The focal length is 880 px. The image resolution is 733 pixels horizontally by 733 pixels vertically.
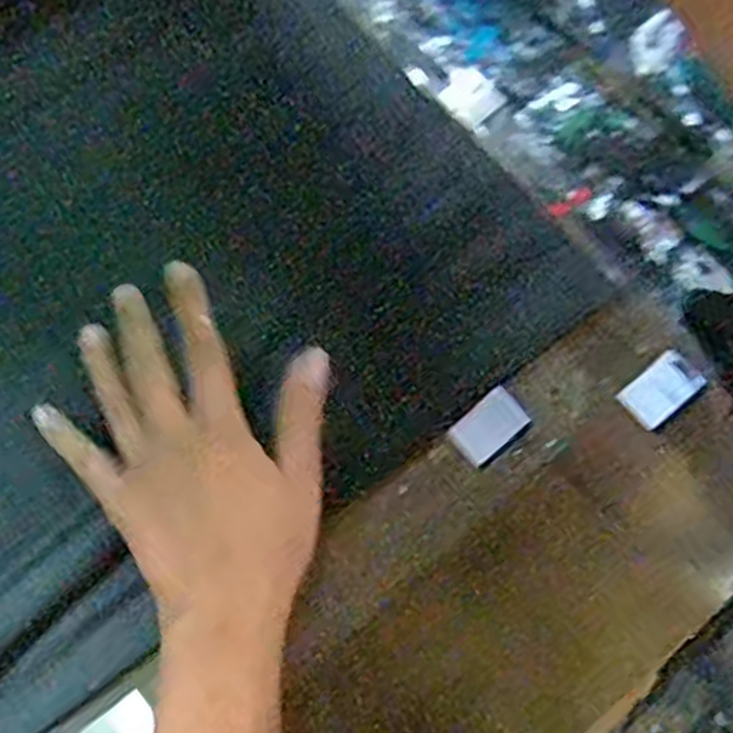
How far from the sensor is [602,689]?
46.0 centimetres

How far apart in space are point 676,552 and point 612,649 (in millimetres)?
65

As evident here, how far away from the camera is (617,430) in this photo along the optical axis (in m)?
0.500

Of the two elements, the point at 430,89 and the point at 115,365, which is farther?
the point at 430,89

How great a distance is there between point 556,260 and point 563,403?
8.8cm

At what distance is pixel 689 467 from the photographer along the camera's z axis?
491 millimetres

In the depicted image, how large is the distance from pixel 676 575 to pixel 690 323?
0.144m

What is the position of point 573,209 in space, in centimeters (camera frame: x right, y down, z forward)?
(12.6, -9.5, 53.7)

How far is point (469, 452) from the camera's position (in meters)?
0.489

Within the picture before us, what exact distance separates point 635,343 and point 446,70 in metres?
0.214

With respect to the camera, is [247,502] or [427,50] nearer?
[247,502]

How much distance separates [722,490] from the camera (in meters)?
0.485

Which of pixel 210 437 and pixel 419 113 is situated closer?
pixel 210 437

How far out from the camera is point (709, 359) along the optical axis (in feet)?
1.654

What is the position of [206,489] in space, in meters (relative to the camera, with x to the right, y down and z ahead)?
(-0.077, 0.059, 0.417)

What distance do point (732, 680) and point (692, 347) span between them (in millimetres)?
181

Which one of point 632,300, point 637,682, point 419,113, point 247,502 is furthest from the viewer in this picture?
point 419,113

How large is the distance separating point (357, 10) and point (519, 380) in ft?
0.892

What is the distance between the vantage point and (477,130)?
21.93 inches

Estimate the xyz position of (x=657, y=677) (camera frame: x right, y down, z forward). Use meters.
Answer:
(0.153, 0.164, 0.459)

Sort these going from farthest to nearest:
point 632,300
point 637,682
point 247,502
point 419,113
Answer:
point 419,113, point 632,300, point 637,682, point 247,502

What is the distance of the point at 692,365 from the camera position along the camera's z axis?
0.502m

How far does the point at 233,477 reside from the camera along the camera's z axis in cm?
42.0
